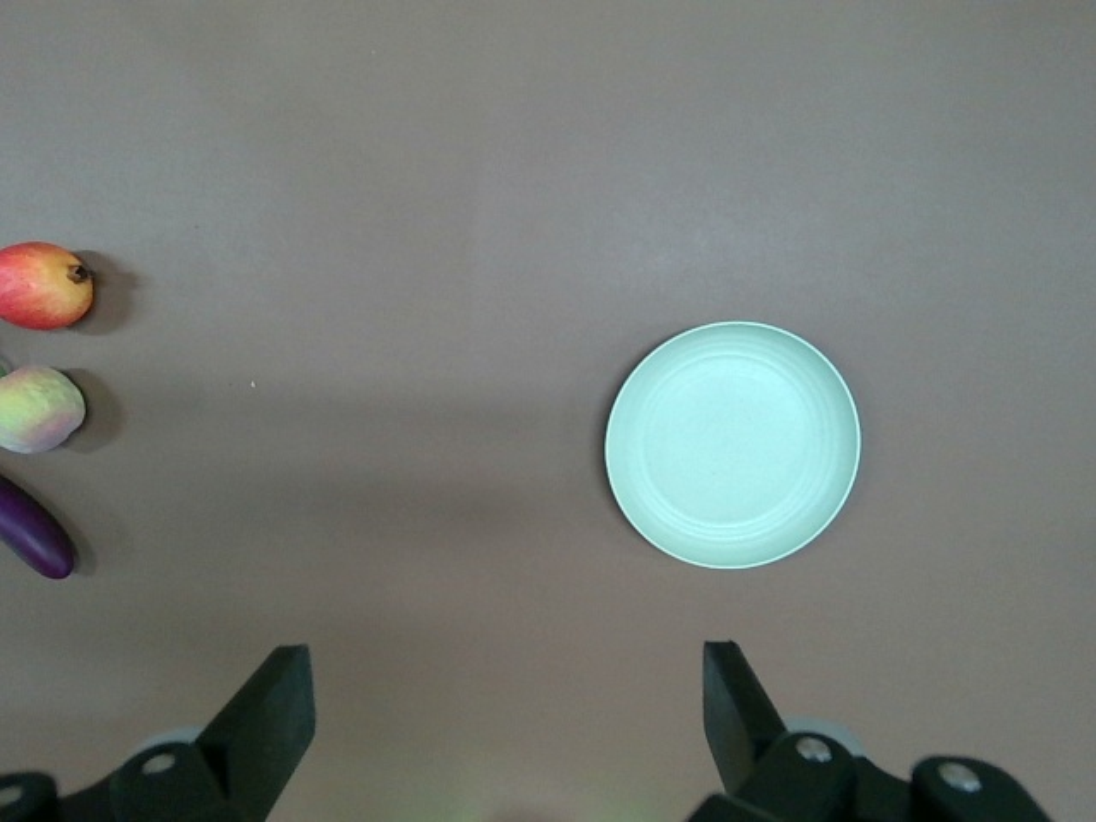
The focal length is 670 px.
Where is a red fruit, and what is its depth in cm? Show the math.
Position in the image: (43, 278)
Endpoints: (46, 244), (46, 327)
Apparent size = 327 - 244 = 83 px
Actual size ≈ 7.4 cm
Depth = focal length × actual size / apparent size = 670 × 7.4 / 83 = 59.7 cm
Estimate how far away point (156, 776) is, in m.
0.10
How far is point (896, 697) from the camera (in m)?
0.64
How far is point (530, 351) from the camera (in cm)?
61.1
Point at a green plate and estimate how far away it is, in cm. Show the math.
Position in the image: (732, 435)
Endpoints: (607, 445), (860, 445)
Apparent size = 860 - 607 = 253 px
Actual size ≈ 22.8 cm
Depth = focal length × actual size / apparent size = 670 × 22.8 / 253 = 60.4 cm
